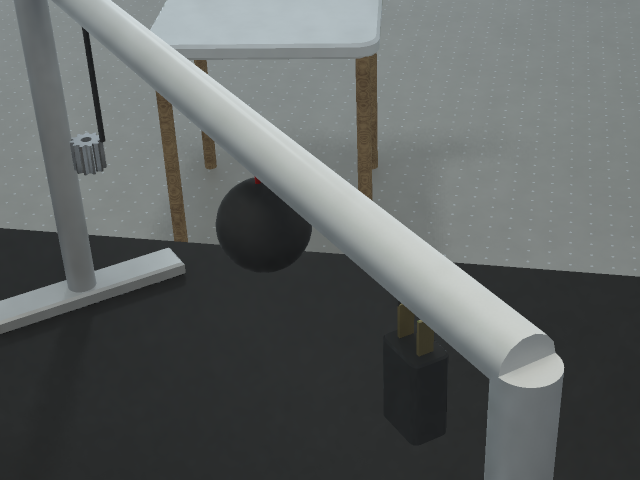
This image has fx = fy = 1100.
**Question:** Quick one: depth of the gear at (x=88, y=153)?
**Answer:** 674 mm.

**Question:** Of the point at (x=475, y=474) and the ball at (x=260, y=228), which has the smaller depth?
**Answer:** The ball at (x=260, y=228).

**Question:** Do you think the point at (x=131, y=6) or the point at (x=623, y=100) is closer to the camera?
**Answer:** The point at (x=623, y=100).

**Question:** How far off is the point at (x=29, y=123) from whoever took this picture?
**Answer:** 2834 mm.

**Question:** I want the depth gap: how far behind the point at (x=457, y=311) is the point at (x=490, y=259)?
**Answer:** 1860 mm.

